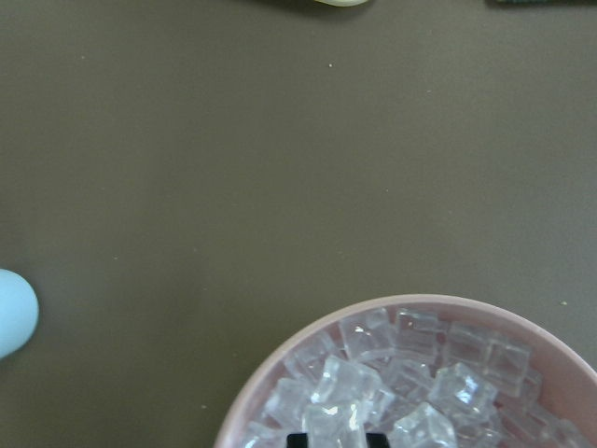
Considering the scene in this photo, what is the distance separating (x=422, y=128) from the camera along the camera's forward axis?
0.300 m

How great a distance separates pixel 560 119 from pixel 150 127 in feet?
0.937

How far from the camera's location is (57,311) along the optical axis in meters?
0.295

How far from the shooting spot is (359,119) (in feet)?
0.988

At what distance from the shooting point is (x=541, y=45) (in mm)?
303

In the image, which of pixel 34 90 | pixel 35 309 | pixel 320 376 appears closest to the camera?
pixel 320 376

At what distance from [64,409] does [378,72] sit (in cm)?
31.5

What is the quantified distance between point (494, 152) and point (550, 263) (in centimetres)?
8.4

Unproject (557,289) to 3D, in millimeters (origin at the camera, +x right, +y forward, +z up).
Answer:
(173, 289, -45)

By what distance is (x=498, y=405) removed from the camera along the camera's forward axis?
0.230 meters

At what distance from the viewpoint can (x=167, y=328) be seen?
11.52 inches

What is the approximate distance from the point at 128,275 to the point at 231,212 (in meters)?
0.083

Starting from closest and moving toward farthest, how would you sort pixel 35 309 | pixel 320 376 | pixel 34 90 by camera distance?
1. pixel 320 376
2. pixel 35 309
3. pixel 34 90

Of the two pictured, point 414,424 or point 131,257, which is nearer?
point 414,424

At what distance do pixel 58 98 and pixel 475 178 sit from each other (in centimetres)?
29.9

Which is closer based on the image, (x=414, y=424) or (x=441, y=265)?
(x=414, y=424)

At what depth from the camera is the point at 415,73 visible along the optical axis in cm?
30.3

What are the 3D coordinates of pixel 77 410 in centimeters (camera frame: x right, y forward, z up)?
(-14.9, 28.9, -12.6)

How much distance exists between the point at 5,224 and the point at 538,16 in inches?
15.88

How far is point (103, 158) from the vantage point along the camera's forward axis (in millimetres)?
303

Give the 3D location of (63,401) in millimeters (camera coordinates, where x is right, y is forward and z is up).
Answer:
(-159, 290, -121)

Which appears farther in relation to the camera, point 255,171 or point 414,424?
point 255,171

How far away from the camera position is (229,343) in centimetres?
29.1
